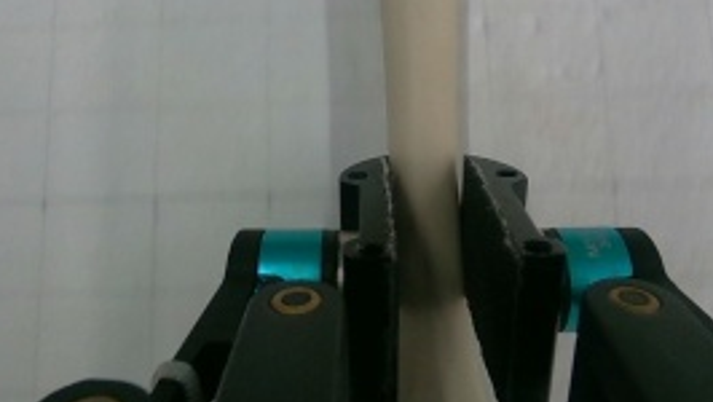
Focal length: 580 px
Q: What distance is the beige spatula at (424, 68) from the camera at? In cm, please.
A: 9.8 cm.
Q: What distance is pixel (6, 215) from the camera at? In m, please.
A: 0.123 m.
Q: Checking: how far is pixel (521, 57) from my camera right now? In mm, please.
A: 121 mm.
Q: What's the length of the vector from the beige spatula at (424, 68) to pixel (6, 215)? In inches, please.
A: 3.6 in.
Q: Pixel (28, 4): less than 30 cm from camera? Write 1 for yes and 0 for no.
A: 1
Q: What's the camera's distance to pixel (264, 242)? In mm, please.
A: 79 mm.
